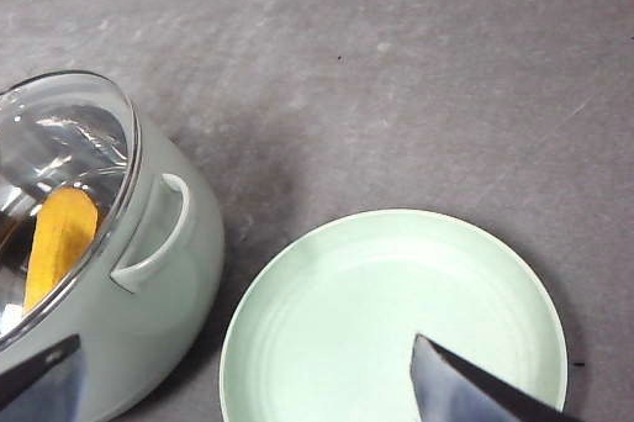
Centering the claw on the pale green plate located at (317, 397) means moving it 4.4 centimetres to the right and 14.7 centimetres down.
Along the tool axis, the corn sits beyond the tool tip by 27.4 centimetres.
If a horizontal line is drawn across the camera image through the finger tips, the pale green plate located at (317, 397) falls below it.
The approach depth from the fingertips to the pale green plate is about 17.6 centimetres.
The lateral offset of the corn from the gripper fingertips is 13.6 centimetres to the left.
